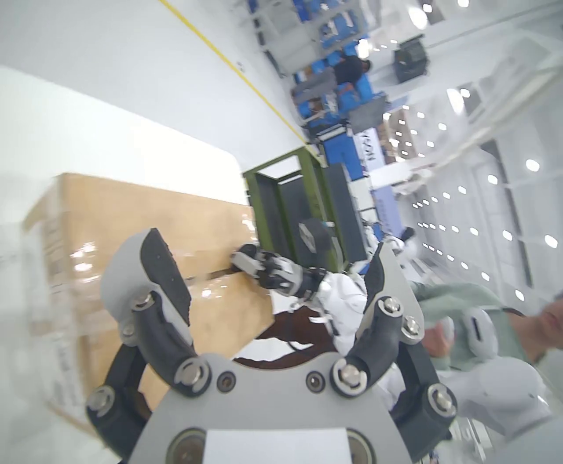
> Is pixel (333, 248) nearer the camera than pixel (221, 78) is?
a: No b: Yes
b
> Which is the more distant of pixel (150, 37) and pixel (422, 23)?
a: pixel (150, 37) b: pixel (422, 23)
b
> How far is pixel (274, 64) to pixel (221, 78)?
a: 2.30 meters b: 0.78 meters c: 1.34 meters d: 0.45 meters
a
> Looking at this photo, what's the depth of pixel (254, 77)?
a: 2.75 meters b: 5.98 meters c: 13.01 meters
a
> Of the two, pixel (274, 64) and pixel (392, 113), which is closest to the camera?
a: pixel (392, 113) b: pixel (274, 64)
b
